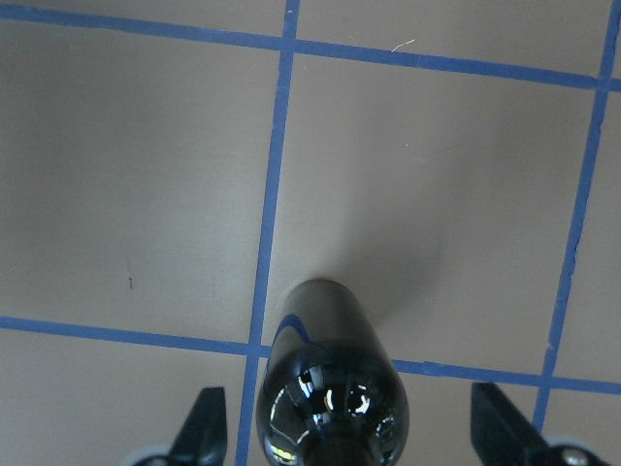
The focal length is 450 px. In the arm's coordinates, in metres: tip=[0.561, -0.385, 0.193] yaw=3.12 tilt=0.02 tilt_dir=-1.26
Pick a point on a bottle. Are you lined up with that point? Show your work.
Bottle: at (333, 402)
Going straight down, the gripper lands at: (340, 358)
Error right in the picture ≈ -0.005 m
Error up in the picture ≈ -0.015 m
Picture right, in the arm's axes = (cos(yaw), sin(yaw)) = (cos(3.12), sin(3.12)) = (-1.000, 0.022)
Picture up, in the arm's axes = (-sin(yaw), cos(yaw)) = (-0.022, -1.000)
Move = error right × picture right + error up × picture up = -0.005 × (-1.000, 0.022) + (-0.015) × (-0.022, -1.000) = (0.005, 0.015) m
New position = tip + move = (0.561, -0.385) + (0.005, 0.015) = (0.566, -0.370) m
Distance to move = √(0.005² + 0.015²) = 0.016 m
Lined up (within 0.02 m)? 0.016 < 0.02, so yes
